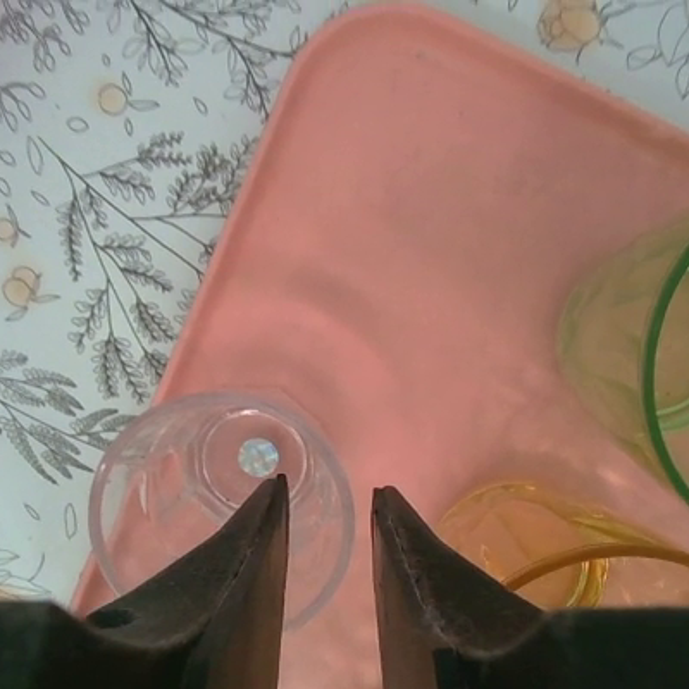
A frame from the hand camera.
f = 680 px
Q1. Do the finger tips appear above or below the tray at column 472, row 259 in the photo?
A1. below

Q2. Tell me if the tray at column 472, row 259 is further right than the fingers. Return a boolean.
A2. true

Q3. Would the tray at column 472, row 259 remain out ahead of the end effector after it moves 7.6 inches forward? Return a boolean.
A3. false

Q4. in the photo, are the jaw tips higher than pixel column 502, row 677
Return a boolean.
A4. true

